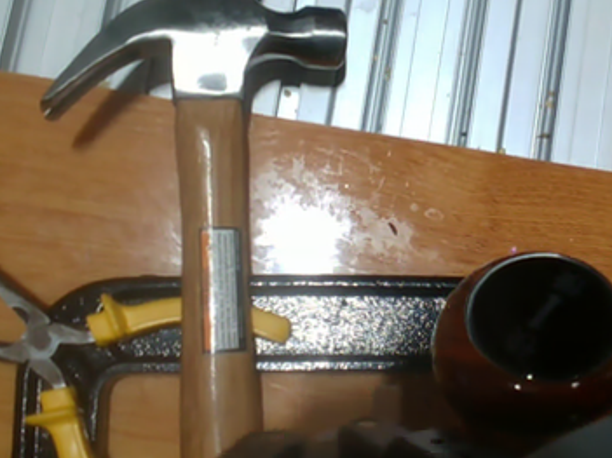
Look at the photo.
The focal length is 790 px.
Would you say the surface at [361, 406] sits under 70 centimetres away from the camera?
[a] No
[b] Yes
[b] Yes
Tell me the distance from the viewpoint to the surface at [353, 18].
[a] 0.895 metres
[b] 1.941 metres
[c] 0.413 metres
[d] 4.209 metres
[c] 0.413 metres
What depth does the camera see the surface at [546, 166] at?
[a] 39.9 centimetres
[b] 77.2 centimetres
[a] 39.9 centimetres
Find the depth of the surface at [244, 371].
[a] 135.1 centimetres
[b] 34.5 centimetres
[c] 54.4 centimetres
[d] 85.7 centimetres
[b] 34.5 centimetres
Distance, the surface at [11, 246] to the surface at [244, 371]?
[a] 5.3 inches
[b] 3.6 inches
[a] 5.3 inches
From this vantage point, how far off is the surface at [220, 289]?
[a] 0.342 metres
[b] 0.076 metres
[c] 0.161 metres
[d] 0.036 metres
[a] 0.342 metres
